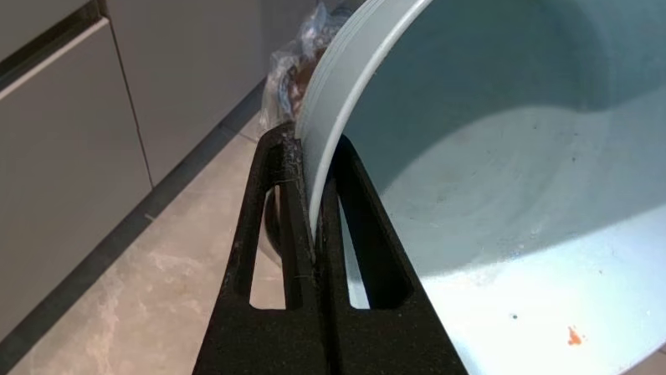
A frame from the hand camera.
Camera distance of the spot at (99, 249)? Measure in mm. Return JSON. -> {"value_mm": 862}
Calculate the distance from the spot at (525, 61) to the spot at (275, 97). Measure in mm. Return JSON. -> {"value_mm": 525}
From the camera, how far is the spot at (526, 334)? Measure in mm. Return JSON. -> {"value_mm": 204}
